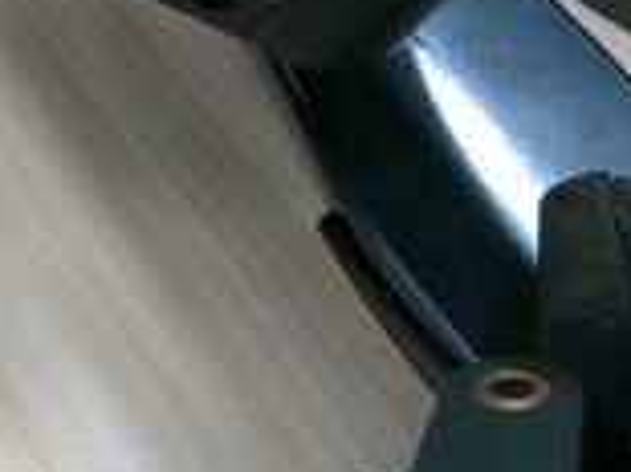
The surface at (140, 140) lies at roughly 14.3 cm from the camera.
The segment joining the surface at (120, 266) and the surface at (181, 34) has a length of 4.1 cm.
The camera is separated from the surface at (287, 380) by 12.4 cm.
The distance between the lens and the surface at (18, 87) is 14.9 cm.
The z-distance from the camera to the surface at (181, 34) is 15.1 cm.
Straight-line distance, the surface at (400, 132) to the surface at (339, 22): 4.2 cm.
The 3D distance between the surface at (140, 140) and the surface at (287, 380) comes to 4.5 cm.
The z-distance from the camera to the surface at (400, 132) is 12.2 cm.
